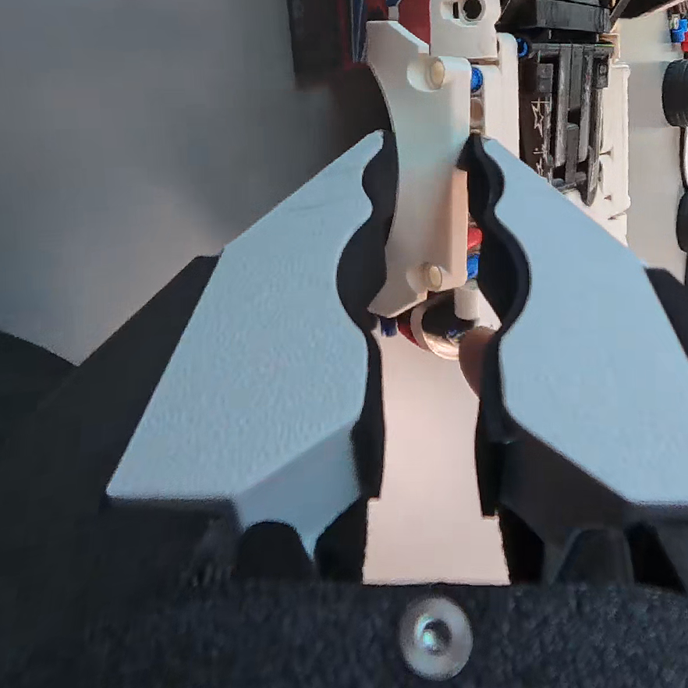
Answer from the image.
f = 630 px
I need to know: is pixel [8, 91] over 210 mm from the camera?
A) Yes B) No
B

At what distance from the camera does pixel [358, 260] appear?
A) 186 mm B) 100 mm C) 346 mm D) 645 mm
B

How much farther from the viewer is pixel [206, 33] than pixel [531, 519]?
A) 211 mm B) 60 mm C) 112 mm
B

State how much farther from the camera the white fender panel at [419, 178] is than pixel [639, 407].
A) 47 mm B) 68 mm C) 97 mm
B

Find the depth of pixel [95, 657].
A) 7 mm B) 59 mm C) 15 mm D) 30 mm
B

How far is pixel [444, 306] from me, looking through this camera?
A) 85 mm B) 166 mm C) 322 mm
B

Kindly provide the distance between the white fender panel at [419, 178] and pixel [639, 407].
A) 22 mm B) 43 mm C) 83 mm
C

